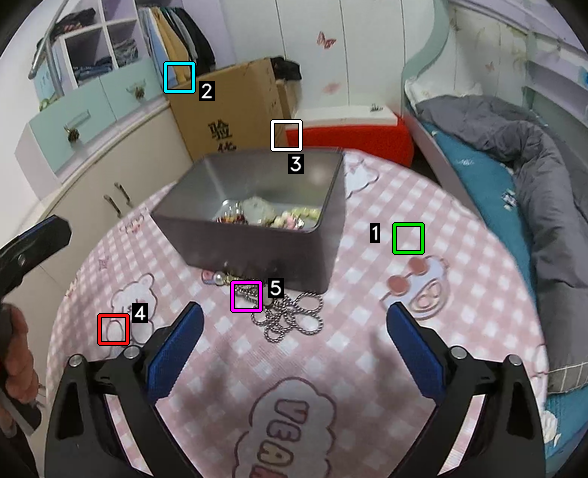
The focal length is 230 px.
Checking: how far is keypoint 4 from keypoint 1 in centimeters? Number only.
30.0
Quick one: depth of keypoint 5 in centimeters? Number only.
17.8
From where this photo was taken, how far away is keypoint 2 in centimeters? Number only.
88.6
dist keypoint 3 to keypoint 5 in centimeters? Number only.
125.1
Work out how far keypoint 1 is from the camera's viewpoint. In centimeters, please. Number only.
18.8
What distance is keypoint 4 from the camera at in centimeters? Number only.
17.0
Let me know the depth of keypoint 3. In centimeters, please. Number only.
125.2
